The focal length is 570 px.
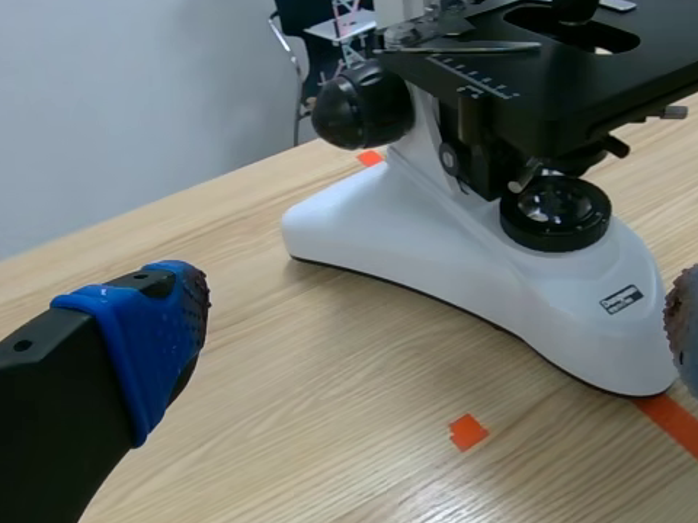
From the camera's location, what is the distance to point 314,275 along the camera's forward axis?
453 millimetres

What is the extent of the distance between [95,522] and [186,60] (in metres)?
1.27

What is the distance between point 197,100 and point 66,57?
0.31m

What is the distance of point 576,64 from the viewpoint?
23.9 cm

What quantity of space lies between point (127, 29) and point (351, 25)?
48.7 centimetres

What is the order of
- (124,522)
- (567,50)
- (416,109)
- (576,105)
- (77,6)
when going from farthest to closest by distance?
(77,6) → (416,109) → (124,522) → (567,50) → (576,105)

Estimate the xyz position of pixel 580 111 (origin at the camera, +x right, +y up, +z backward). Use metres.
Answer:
(0.087, 0.056, -0.211)

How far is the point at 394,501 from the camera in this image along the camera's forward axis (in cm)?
29.7

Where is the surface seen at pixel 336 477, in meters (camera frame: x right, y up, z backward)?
(-0.007, -0.121, -0.315)

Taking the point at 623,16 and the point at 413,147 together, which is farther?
the point at 413,147

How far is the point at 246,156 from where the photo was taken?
62.94 inches

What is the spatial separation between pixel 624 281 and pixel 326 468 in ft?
0.65

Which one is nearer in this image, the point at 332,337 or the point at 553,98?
the point at 553,98

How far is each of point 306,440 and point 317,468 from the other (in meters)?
0.02

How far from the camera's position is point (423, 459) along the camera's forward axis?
1.026 ft

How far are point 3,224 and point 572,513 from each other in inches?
49.35

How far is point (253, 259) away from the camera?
48.4 centimetres

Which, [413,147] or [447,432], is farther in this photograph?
[413,147]

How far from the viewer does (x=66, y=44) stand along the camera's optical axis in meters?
1.21

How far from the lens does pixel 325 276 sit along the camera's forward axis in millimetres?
449

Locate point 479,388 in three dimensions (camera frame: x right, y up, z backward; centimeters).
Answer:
(8.0, -7.8, -34.3)

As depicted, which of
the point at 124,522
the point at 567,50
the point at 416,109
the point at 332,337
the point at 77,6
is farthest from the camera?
the point at 77,6

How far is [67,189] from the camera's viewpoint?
1.28m
